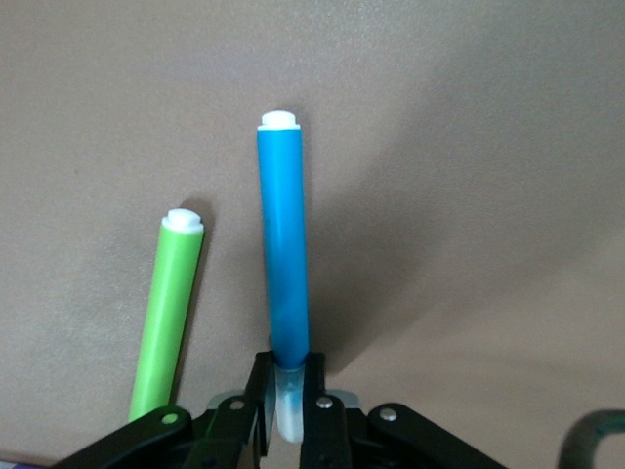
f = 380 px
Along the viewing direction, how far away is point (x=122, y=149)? 14 centimetres
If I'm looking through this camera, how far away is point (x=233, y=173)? 14 centimetres
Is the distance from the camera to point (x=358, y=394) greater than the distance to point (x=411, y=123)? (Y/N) Y
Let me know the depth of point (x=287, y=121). 12 centimetres
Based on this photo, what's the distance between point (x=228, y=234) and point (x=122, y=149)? 5 centimetres
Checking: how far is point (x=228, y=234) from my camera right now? 15 centimetres
